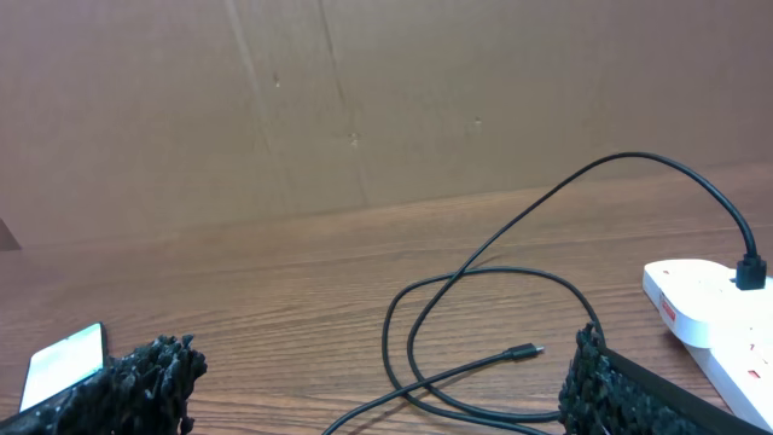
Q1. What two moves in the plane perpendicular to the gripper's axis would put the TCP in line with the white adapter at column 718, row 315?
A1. 8.5 inches to the right, 3.6 inches down

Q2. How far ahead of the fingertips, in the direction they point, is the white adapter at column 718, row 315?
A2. 5.1 inches

